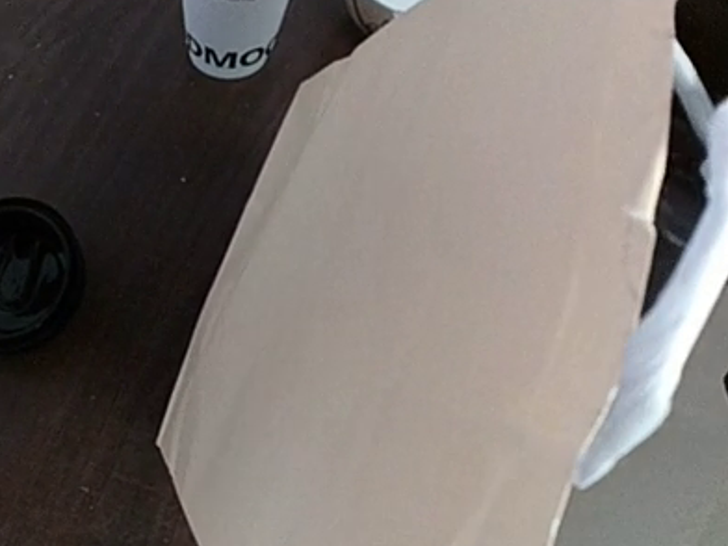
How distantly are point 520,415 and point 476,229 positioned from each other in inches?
1.32

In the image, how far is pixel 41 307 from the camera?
32.2 cm

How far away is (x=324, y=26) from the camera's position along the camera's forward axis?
48.7 centimetres

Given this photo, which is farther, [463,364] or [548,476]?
[463,364]

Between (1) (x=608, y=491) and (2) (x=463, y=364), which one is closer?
(2) (x=463, y=364)

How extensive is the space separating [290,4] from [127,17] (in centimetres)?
13.4

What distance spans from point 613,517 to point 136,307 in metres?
0.28

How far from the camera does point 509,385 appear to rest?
0.258 feet

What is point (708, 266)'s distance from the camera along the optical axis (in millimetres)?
80

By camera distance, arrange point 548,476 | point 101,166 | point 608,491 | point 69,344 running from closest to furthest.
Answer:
point 548,476
point 608,491
point 69,344
point 101,166

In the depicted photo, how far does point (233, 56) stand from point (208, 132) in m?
0.06

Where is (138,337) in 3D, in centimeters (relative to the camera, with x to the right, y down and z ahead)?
(-13.2, 3.6, 34.9)

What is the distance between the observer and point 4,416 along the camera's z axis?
31.0 centimetres

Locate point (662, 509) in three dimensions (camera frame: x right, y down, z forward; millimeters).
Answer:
(95, 75, 174)

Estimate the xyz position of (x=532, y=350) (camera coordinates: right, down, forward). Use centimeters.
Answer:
(2.1, 1.0, 7.7)

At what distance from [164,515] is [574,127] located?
0.31 metres

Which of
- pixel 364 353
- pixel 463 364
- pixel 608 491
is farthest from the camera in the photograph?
pixel 608 491

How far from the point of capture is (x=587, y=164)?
0.08 m

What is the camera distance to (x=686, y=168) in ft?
0.30

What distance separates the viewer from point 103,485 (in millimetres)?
310

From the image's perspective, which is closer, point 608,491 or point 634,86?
point 634,86

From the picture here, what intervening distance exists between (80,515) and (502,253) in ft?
1.00

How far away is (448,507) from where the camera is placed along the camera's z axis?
81mm
